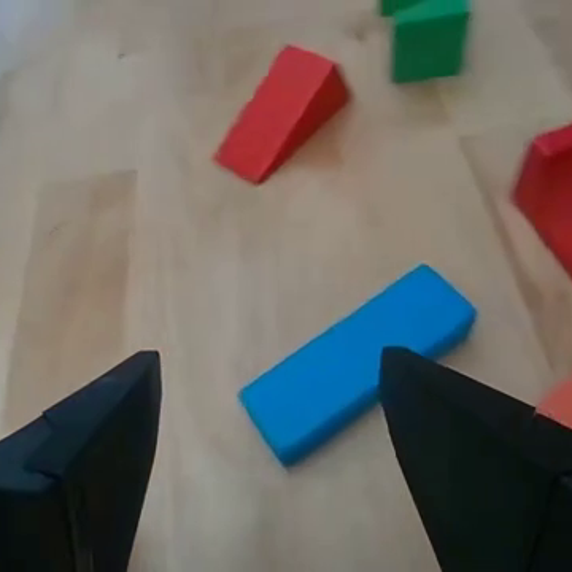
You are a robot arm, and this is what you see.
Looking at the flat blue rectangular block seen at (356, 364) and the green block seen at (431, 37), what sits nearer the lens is the flat blue rectangular block.
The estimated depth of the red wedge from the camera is 218 millimeters.
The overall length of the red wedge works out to 60 millimeters.
